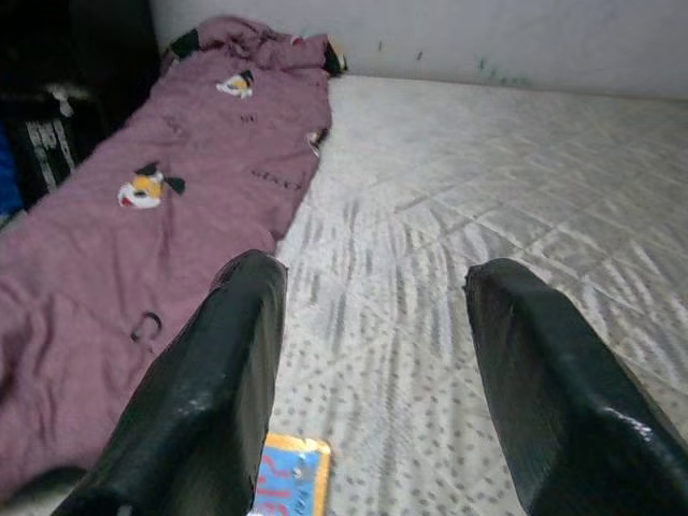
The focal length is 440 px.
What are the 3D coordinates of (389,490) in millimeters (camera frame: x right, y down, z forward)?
(42, 217, 400)

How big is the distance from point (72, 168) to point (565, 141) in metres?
1.244

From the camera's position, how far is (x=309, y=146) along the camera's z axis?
874 mm

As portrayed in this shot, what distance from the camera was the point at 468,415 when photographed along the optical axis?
46.1cm

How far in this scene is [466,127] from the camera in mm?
1041

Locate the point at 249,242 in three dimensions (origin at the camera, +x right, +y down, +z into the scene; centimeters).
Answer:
(-13.5, -1.6, 63.4)

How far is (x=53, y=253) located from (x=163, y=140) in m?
0.351

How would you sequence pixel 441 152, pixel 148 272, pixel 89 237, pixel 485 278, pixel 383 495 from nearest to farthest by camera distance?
1. pixel 485 278
2. pixel 383 495
3. pixel 148 272
4. pixel 89 237
5. pixel 441 152

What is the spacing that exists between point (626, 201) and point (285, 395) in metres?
0.728

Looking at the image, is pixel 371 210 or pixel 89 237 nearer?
pixel 89 237

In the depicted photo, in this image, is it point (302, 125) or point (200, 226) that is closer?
point (200, 226)

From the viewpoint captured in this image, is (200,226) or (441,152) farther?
(441,152)

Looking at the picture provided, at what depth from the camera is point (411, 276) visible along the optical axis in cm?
62.6

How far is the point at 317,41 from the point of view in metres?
1.180

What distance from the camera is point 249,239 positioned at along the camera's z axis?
2.095ft

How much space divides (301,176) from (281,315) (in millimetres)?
736

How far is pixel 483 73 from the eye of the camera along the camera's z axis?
4.210ft

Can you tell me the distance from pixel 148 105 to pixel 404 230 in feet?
2.201

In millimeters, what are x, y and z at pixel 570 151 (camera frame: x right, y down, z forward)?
(505, -229, 970)

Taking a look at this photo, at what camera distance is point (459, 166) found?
0.886 metres

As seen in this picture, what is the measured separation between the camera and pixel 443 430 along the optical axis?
447mm

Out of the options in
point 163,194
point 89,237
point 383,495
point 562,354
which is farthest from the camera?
point 163,194

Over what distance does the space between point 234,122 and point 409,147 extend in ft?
1.239
